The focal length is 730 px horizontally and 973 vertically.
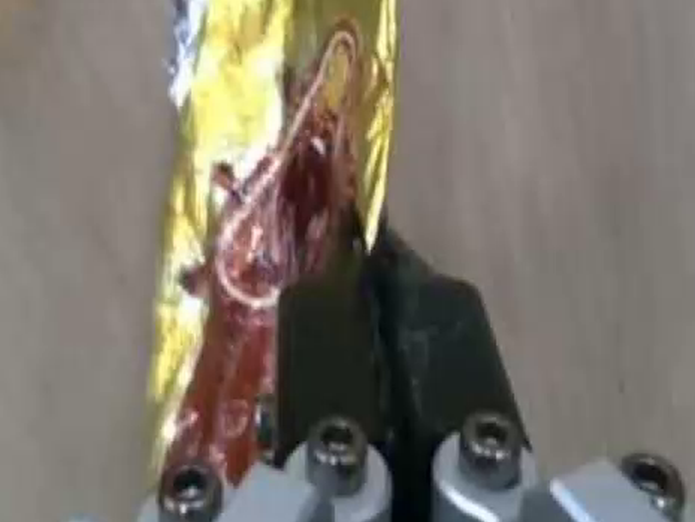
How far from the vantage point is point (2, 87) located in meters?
0.293

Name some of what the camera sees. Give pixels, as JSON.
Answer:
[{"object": "gold wrapper", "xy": [283, 97]}]

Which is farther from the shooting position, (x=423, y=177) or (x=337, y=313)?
(x=423, y=177)

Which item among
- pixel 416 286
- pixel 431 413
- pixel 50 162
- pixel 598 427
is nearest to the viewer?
pixel 431 413

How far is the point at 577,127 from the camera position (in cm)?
27.7

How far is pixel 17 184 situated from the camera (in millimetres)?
277

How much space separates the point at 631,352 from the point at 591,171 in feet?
0.176

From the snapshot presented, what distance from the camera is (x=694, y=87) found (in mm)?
282

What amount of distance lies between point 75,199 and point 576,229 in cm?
18.7

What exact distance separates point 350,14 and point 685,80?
0.190 metres

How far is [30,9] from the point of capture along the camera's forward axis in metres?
0.306

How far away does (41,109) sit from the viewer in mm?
289

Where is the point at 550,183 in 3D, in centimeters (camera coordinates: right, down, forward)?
(7.4, -2.1, 27.0)

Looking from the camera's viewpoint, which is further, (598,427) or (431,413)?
(598,427)

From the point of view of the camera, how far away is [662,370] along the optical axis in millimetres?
244

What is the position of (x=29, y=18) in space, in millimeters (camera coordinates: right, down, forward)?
(-138, -79, 305)

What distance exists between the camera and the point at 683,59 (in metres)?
0.287

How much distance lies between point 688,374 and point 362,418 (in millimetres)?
180
